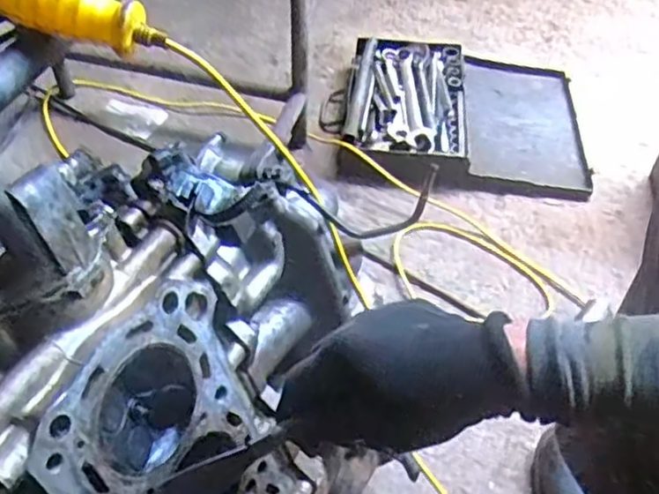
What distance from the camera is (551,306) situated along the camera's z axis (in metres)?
0.93

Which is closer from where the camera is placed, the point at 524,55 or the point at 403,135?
the point at 403,135

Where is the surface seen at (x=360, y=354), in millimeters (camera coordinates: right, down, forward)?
(18, 61, 389)

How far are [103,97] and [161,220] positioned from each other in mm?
883

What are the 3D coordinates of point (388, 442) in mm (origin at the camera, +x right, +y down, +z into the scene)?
(34, 114, 398)

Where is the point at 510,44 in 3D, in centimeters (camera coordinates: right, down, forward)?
(38.2, -42.7, 143.6)

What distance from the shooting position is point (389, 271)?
0.95 meters

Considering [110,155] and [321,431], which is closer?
[321,431]

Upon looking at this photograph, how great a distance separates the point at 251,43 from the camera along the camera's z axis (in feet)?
4.56

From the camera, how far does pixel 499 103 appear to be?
4.105 ft

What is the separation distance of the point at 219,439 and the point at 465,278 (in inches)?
22.74

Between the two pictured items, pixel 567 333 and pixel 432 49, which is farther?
pixel 432 49

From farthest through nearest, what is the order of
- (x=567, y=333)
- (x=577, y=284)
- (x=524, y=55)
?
1. (x=524, y=55)
2. (x=577, y=284)
3. (x=567, y=333)

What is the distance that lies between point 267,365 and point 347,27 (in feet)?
3.59

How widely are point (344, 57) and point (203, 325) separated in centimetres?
104.3

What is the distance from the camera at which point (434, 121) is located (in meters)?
1.11

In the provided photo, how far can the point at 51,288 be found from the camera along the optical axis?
351mm

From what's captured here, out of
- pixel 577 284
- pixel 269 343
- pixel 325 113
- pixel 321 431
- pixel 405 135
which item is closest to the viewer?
pixel 321 431

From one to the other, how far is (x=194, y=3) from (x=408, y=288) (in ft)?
2.95

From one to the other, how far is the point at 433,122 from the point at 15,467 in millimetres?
902

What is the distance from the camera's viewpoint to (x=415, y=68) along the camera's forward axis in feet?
3.97

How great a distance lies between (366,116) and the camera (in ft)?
3.74

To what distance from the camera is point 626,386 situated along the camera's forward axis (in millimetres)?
348
